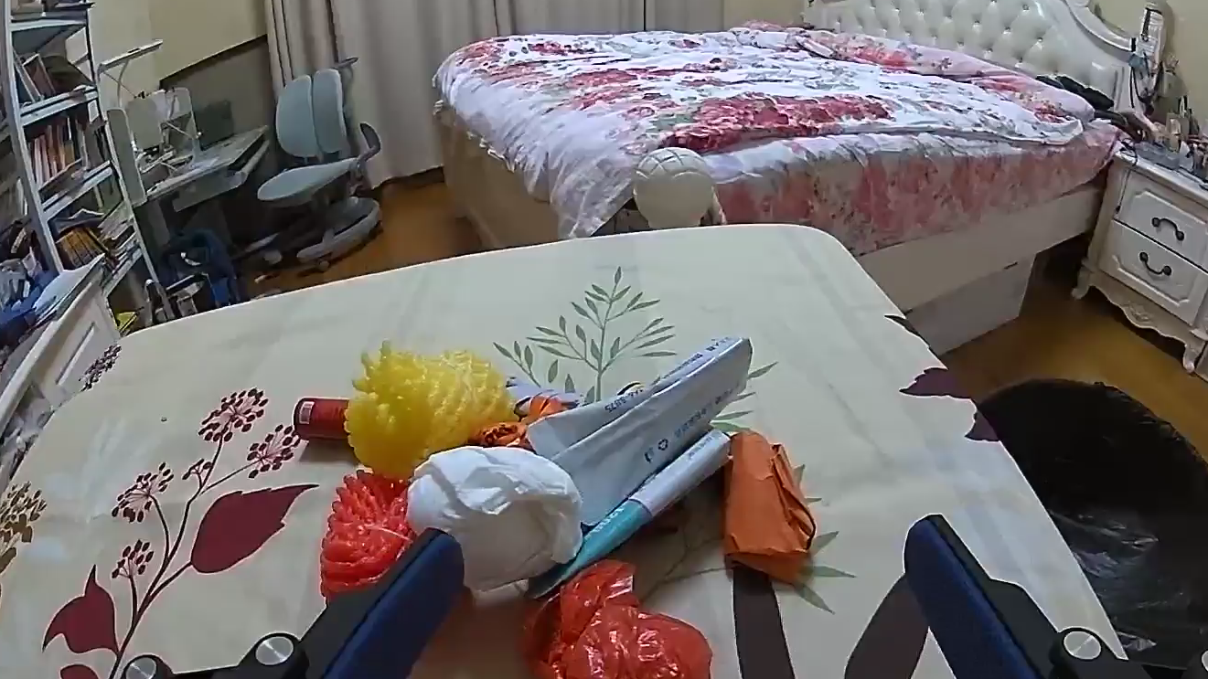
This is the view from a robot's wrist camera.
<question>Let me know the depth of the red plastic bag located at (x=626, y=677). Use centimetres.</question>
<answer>About 13.2 centimetres.</answer>
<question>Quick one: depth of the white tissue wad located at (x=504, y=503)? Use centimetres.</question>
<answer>About 15.7 centimetres.</answer>
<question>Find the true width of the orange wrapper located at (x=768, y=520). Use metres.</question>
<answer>About 0.032 metres.</answer>
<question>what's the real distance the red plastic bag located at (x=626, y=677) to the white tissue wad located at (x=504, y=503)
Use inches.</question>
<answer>About 2.4 inches.</answer>
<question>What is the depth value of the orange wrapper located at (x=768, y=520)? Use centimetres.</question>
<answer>About 20.1 centimetres.</answer>
